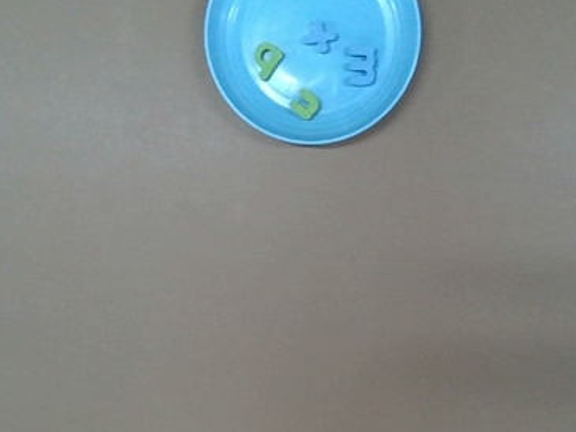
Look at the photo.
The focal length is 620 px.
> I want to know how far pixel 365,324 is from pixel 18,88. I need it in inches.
About 16.4 in.
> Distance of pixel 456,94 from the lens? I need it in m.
About 0.595 m.
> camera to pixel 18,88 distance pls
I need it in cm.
About 63.2 cm.
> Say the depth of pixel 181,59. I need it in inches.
About 24.3 in.
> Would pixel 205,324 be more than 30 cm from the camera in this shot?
Yes.
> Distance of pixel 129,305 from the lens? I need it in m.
About 0.634 m.
